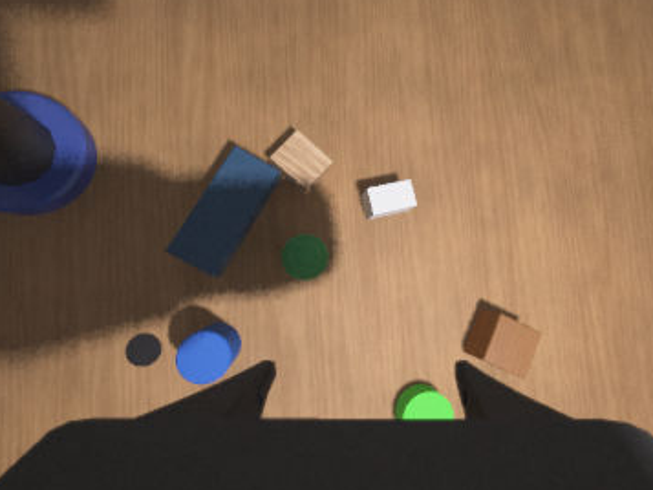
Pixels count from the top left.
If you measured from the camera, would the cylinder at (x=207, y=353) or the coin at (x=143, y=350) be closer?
The cylinder is in front.
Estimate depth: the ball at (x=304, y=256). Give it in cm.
I'd estimate 31.5 cm.
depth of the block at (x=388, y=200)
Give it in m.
The camera is 0.329 m from the block at (x=388, y=200).
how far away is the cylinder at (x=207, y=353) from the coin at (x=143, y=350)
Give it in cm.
7.6 cm
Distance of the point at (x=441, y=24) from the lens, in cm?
The depth is 37.9 cm.
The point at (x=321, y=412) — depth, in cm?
Maybe 34.4 cm.
